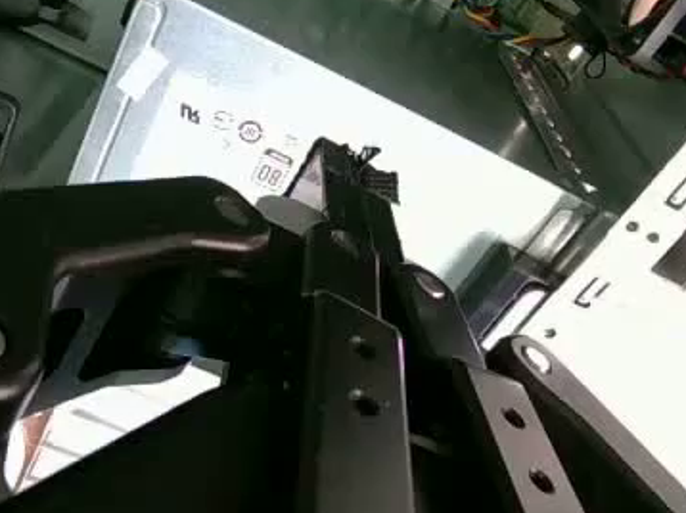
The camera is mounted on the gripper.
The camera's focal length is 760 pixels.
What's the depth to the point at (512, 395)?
10.1 centimeters
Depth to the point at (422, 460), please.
9.3 centimeters
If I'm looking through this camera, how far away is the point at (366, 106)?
20.3 centimeters
